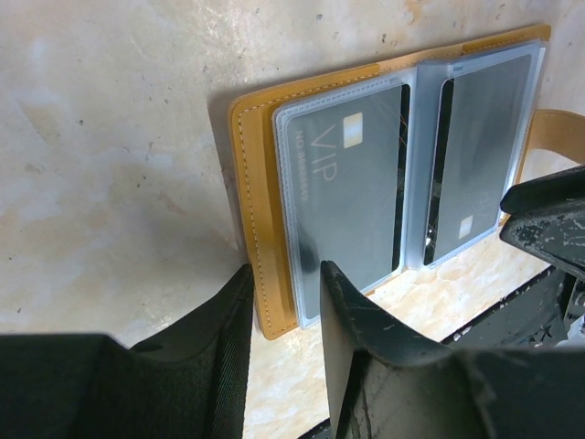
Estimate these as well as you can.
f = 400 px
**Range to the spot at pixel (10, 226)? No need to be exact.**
Approximately 10 cm.

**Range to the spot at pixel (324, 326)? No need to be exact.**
Approximately 12 cm.

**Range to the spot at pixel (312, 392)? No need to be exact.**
Approximately 21 cm.

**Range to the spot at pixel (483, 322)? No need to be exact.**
Approximately 28 cm.

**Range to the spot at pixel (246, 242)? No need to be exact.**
Approximately 14 cm.

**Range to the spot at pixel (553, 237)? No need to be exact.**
Approximately 15 cm.

